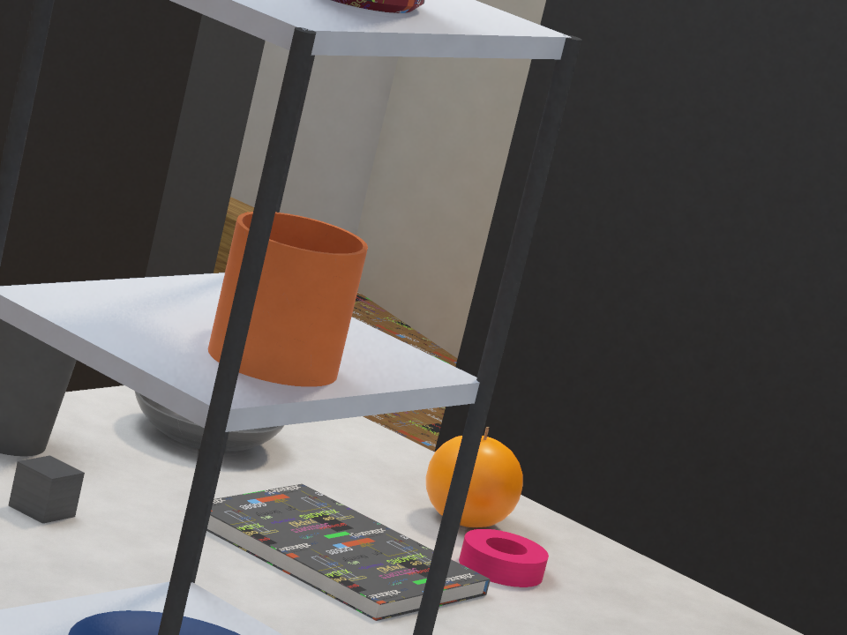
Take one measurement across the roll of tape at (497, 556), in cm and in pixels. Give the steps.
Real size ≈ 6.3 cm
Opposite edges: (462, 547), (544, 568)
Apparent size = sqrt((544 - 462)^2 + (568 - 547)^2) = 85 px
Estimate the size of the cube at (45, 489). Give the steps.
Real size ≈ 4.7 cm
Opposite edges: (13, 482), (78, 496)
Apparent size = sqrt((78 - 13)^2 + (496 - 482)^2) = 66 px
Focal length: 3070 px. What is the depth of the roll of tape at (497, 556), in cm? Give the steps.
Distance from the camera = focal length * real size / apparent size = 3070 * 6.3 / 85 = 227.5 cm
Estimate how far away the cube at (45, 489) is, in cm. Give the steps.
Distance from the camera = focal length * real size / apparent size = 3070 * 4.7 / 66 = 218.6 cm
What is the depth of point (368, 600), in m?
2.14
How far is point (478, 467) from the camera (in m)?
2.33
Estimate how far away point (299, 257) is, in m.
1.78
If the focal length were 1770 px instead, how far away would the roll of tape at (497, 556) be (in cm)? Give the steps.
Distance from the camera = focal length * real size / apparent size = 1770 * 6.3 / 85 = 131.2 cm
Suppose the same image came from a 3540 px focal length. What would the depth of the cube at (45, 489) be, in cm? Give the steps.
Distance from the camera = focal length * real size / apparent size = 3540 * 4.7 / 66 = 252.1 cm
